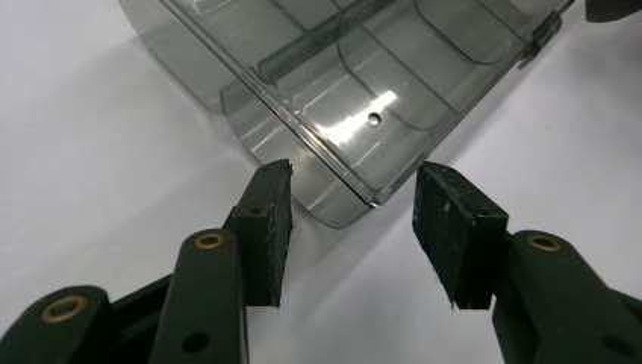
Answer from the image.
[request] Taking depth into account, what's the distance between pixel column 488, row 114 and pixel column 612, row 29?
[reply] 12.6 centimeters.
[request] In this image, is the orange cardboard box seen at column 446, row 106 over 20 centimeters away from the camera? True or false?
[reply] Not found.
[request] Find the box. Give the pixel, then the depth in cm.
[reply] column 341, row 205, 12.8 centimeters
